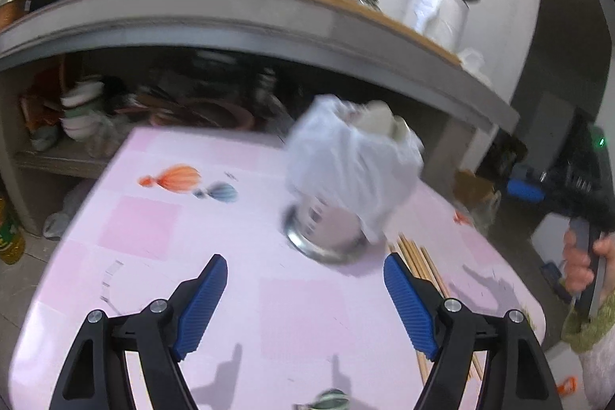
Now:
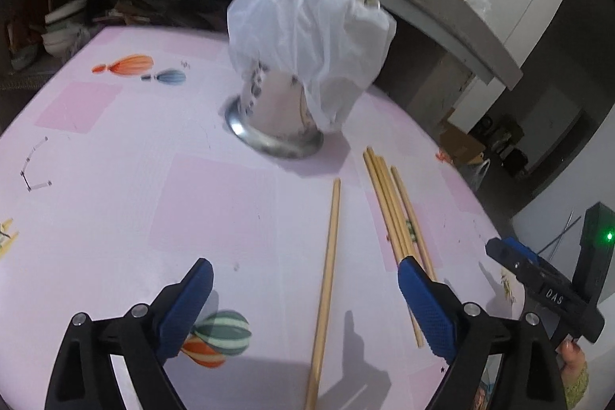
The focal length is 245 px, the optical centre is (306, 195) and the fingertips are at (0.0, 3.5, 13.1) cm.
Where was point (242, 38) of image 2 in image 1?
[305, 180]
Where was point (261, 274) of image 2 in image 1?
[347, 360]
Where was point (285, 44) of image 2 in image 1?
[345, 187]
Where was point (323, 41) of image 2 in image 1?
[375, 185]
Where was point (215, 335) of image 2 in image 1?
[325, 407]
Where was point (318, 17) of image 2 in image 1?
[370, 165]
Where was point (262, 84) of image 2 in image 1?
[322, 213]
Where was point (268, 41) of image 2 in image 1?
[329, 184]
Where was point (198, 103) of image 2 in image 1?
[256, 220]
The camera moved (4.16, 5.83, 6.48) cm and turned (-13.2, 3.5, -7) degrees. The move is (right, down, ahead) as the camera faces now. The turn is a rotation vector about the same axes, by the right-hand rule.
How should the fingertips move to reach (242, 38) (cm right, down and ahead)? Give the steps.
Same point in image 1: (305, 180)
Lens distortion: too large to triangulate
Depth by eye ≈ 16.3 cm
Right of the camera ≈ -5.1 cm
Down from the camera ≈ -12.6 cm
Offset = (right, down, depth) - fingertips = (-5.1, -12.6, 16.3) - (0.0, 3.5, 13.1) = (-5.1, -16.1, 3.2) cm
Is that point where the fingertips would close? no
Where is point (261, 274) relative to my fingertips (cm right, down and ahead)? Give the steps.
Same point in image 1: (347, 360)
Lens distortion: too large to triangulate
Depth by eye ≈ 16.4 cm
Right of the camera ≈ -3.2 cm
Down from the camera ≈ 5.6 cm
Offset = (right, down, depth) - fingertips = (-3.2, 5.6, 16.4) - (0.0, 3.5, 13.1) = (-3.2, 2.1, 3.3) cm
Is that point where the fingertips would close? no
